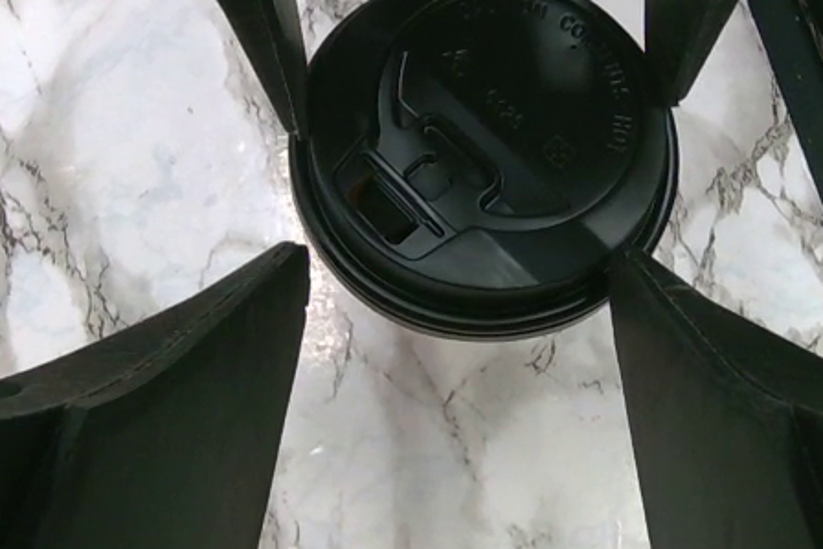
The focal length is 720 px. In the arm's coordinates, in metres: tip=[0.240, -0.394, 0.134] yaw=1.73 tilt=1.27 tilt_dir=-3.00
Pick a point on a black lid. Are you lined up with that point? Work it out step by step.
Black lid: pixel (489, 151)
Where the gripper would land, going straight down: (457, 264)
Offset right in the image ≈ 0.006 m
Offset up in the image ≈ 0.023 m
Image right, in the arm's axes = (cos(yaw), sin(yaw)) = (cos(1.73), sin(1.73)) = (-0.159, 0.987)
Image up, in the arm's axes = (-sin(yaw), cos(yaw)) = (-0.987, -0.159)
Move = offset right × image right + offset up × image up = 0.006 × (-0.159, 0.987) + 0.023 × (-0.987, -0.159) = (-0.024, 0.002) m
Target = tip + move = (0.240, -0.394) + (-0.024, 0.002) = (0.216, -0.392) m
Distance to move = √((-0.024)² + 0.002²) = 0.024 m
Lined up (within 0.02 m)? 0.024 ≥ 0.02, so no
